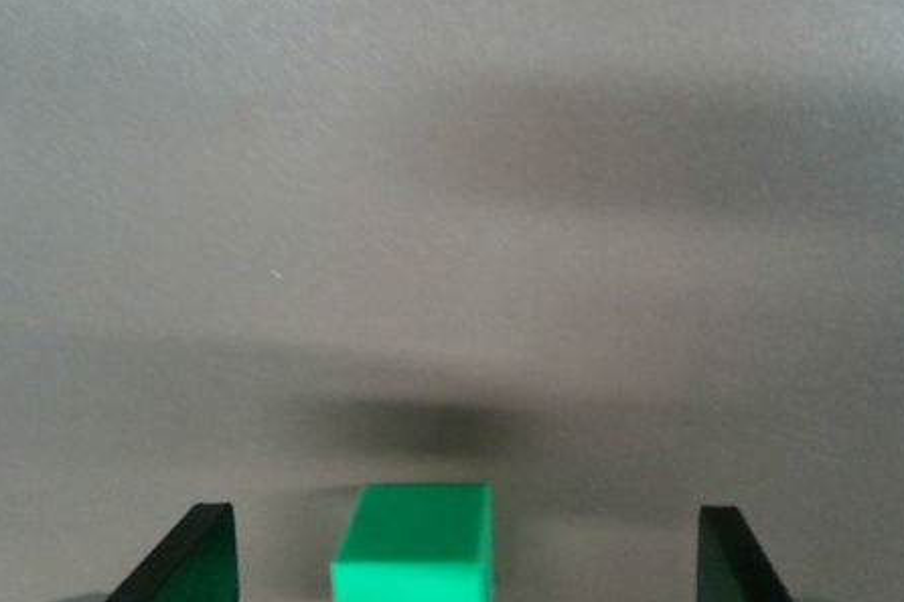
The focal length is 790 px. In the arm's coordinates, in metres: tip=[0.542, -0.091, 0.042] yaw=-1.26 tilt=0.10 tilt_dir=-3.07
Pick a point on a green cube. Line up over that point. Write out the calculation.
Green cube: pixel (412, 588)
Spot straight below the gripper: (483, 457)
Error right in the image ≈ -0.014 m
Error up in the image ≈ -0.015 m
Image right, in the arm's axes = (cos(yaw), sin(yaw)) = (cos(-1.26), sin(-1.26)) = (0.306, -0.952)
Image up, in the arm's axes = (-sin(yaw), cos(yaw)) = (0.952, 0.306)
Move = error right × image right + error up × image up = -0.014 × (0.306, -0.952) + (-0.015) × (0.952, 0.306) = (-0.019, 0.009) m
Goal = tip + move = (0.542, -0.091) + (-0.019, 0.009) = (0.523, -0.082) m
Distance to move = √((-0.019)² + 0.009²) = 0.021 m
Lined up before the move (within 0.02 m)? 0.021 ≥ 0.02, so no
